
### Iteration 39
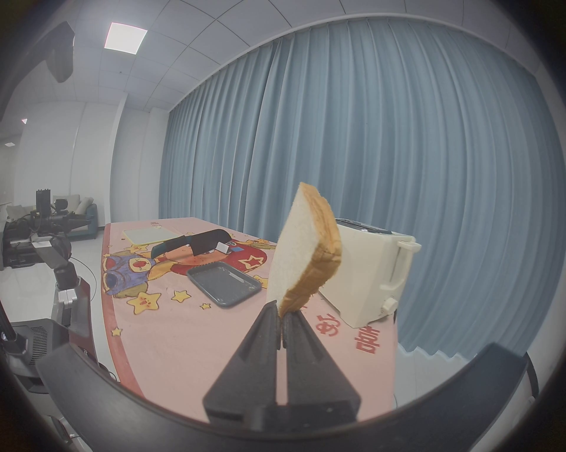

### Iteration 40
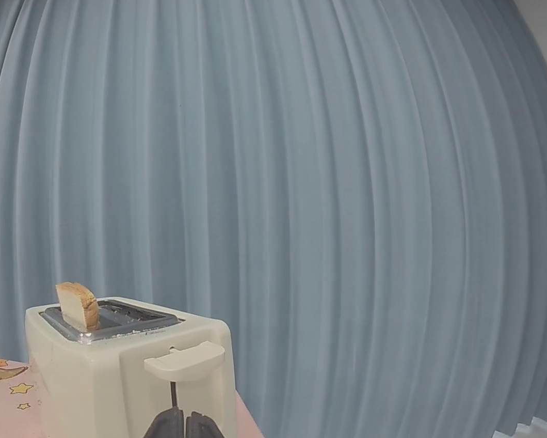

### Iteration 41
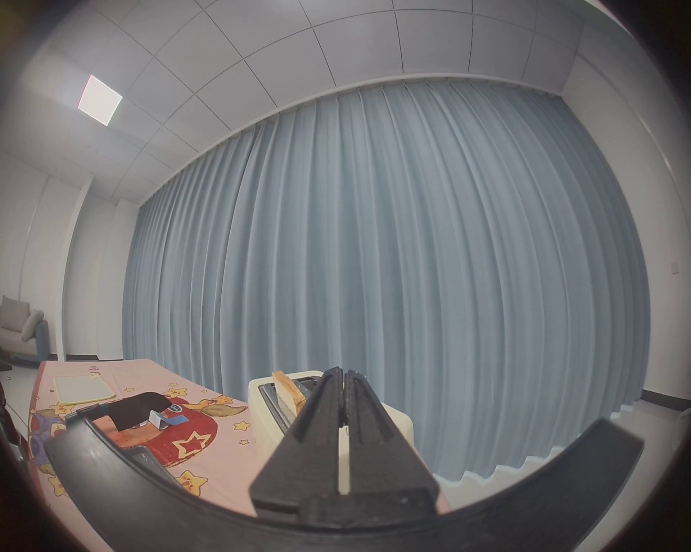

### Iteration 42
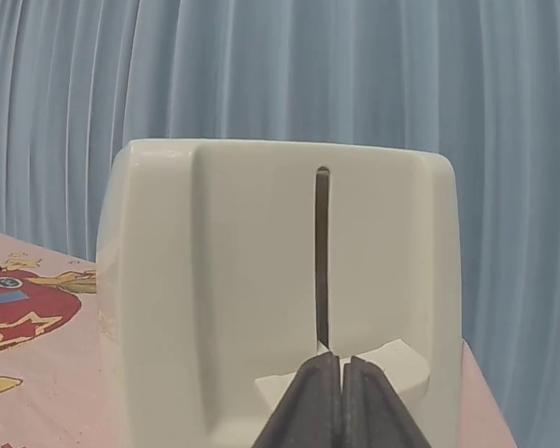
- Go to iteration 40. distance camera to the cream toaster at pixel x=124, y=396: 4 inches
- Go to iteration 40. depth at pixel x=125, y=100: 37 inches
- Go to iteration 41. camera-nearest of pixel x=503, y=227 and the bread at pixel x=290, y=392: the bread at pixel x=290, y=392
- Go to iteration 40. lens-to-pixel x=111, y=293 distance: 32 inches
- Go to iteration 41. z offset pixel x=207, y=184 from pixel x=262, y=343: 17 inches
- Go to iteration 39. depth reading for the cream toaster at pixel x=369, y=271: 8 inches
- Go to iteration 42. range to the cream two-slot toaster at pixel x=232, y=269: 4 inches
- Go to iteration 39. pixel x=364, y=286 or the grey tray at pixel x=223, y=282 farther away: the grey tray at pixel x=223, y=282
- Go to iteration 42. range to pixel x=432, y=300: 5 inches
